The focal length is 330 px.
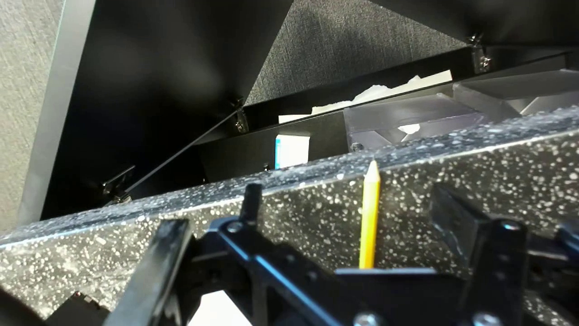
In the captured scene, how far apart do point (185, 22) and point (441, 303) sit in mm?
343

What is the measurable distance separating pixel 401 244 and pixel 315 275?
0.112 meters

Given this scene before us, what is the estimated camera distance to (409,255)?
0.586 ft

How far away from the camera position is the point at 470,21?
0.657m

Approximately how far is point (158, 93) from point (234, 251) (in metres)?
0.302

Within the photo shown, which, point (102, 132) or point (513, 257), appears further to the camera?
point (102, 132)

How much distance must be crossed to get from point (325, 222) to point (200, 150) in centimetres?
47.0

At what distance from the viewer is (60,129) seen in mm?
235

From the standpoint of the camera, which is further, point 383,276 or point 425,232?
point 425,232

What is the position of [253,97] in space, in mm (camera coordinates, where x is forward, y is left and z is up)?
(1049, 113, 210)

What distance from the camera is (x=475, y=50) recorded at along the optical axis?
0.743 m

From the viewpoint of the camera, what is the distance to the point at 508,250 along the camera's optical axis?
0.094 meters

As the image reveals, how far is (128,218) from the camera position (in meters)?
0.206

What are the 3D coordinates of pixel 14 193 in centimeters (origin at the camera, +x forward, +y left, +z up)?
(128.2, 106.2, -11.4)

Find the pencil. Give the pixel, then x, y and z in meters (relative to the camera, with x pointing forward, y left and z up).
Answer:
(371, 217), at (0.170, -0.042, -0.027)

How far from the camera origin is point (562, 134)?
0.148 meters

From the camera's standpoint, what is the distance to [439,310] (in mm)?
77

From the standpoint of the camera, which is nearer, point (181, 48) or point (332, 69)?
point (181, 48)
